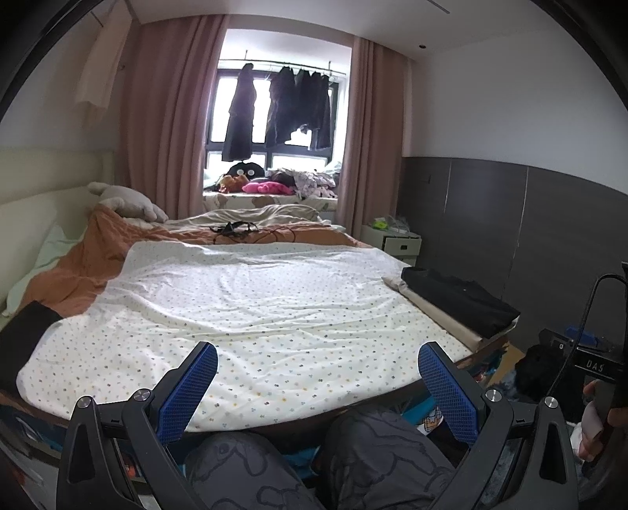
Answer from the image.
**Estimate the distance from the camera to the surface at 400,350.**
about 0.50 metres

**How far off is the surface at 407,101 from whoever took this picture?**
about 1.88 metres

**In this picture, how far from the camera is the surface at 405,237?**
about 1.88 metres

**Is the separation between the surface at 261,155 and the camera under 4.9 metres? True or false?**
true

**From the camera, how far is the surface at 271,196?**
about 1.95 metres

**Is the surface at 374,163 at less than 1.4 metres from the camera? True or false?**
false

**Need depth of the surface at 439,95 from the camera.**
about 1.52 metres

**From the surface at 271,196, how far is the surface at 407,101?**
about 1.73 metres

